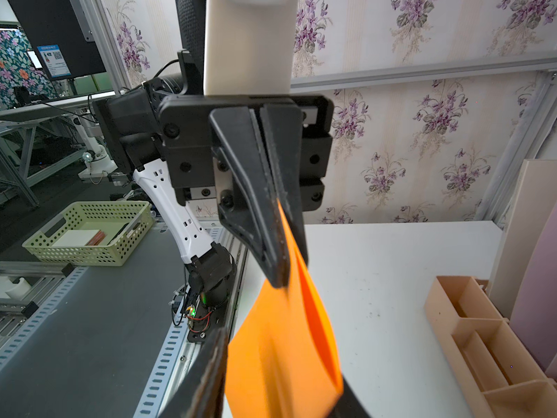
Operator: sideways offset the orange paper at <301, 389> vs gripper
Measure in meters. Format: JSON Positive means left.
Robot: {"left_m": -0.012}
Operator: What depth would a depth sensor at the camera report for the orange paper at <301, 389>? Measure in meters. Format: JSON
Robot: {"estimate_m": 0.067}
